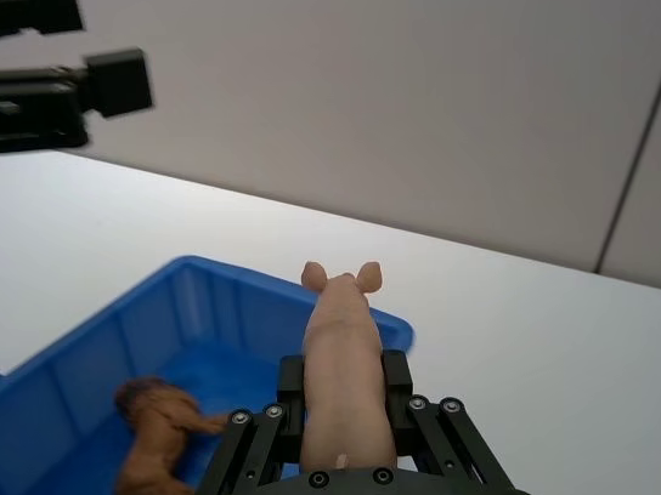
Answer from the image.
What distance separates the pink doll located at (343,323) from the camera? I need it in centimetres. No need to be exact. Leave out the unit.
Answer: 16
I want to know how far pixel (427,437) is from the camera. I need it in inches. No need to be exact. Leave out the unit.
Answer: 5
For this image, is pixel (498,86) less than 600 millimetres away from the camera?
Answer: yep
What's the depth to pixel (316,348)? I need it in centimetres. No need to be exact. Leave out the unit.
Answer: 16
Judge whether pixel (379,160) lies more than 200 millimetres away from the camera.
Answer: yep
